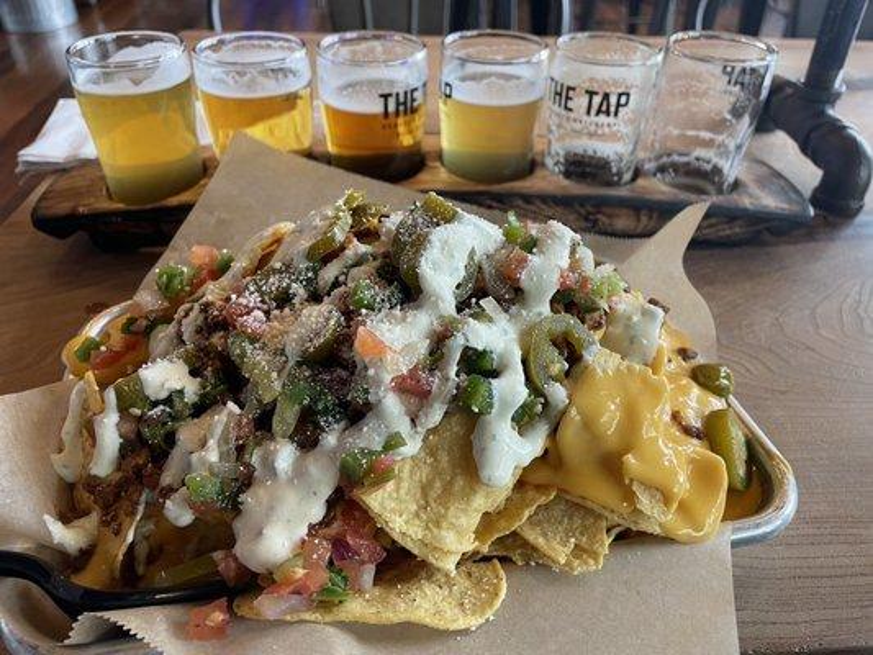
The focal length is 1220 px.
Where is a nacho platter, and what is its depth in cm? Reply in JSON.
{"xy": [529, 514], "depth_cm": 44.0}
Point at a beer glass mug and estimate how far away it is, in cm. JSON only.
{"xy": [138, 112], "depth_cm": 62.7}
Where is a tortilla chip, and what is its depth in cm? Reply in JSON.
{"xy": [411, 600], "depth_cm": 42.4}
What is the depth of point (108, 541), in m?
0.438
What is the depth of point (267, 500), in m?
0.421
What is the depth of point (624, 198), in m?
0.664
